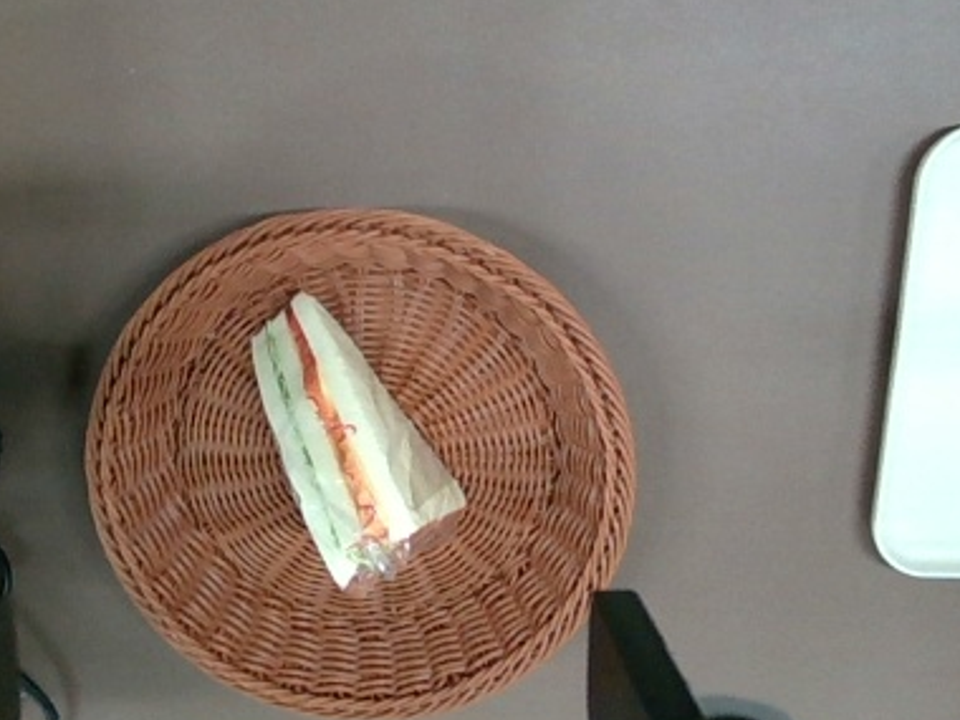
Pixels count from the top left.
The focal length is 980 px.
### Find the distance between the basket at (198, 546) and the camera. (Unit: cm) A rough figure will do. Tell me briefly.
The z-distance from the camera to the basket at (198, 546) is 57 cm.

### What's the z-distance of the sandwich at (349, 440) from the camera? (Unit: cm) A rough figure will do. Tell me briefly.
The sandwich at (349, 440) sits 47 cm from the camera.

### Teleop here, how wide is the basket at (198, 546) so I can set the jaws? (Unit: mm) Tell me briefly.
The breadth of the basket at (198, 546) is about 293 mm.

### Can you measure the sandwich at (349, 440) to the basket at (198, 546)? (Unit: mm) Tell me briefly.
The Euclidean distance from the sandwich at (349, 440) to the basket at (198, 546) measures 161 mm.

